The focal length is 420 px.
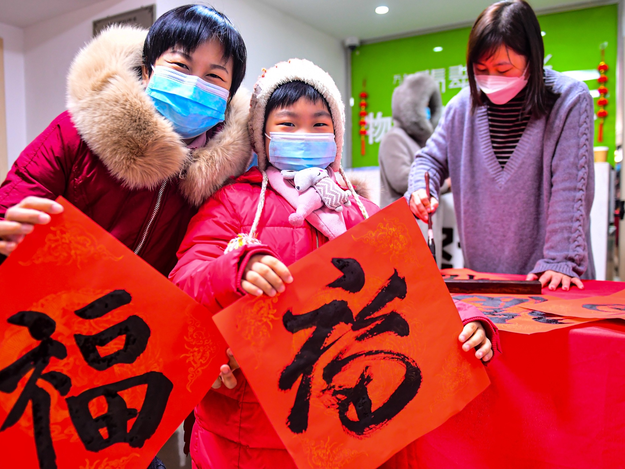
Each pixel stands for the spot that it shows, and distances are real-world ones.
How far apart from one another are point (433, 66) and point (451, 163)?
360cm

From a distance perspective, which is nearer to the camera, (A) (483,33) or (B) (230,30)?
(B) (230,30)

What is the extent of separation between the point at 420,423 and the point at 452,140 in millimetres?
1194

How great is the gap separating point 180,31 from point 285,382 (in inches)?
28.1

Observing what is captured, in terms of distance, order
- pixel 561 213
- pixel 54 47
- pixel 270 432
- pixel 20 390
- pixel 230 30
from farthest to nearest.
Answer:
pixel 54 47 > pixel 561 213 > pixel 230 30 > pixel 270 432 > pixel 20 390

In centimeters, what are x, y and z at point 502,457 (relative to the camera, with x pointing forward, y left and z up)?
(80, -36, -42)

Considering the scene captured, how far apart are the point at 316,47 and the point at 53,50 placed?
2.60 m

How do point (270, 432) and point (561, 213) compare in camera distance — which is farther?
point (561, 213)

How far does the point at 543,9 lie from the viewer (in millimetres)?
4283

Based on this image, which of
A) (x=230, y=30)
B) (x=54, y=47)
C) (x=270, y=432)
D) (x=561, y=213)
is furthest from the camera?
(x=54, y=47)

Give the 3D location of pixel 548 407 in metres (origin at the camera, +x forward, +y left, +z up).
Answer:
(0.78, -0.44, -0.32)

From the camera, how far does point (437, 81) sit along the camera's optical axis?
4732 mm

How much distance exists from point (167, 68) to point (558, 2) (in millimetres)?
4682

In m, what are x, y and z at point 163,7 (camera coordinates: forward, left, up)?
(2.85, 1.03, 1.56)

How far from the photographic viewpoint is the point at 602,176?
9.06 ft

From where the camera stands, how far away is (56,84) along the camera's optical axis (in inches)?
135

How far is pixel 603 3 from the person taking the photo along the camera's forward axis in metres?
4.08

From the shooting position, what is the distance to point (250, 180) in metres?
0.86

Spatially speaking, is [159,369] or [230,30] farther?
[230,30]

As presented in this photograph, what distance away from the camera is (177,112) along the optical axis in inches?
33.9

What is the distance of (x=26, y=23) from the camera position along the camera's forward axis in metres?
3.60

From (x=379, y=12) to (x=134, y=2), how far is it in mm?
2432

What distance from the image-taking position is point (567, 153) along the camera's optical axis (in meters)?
1.30
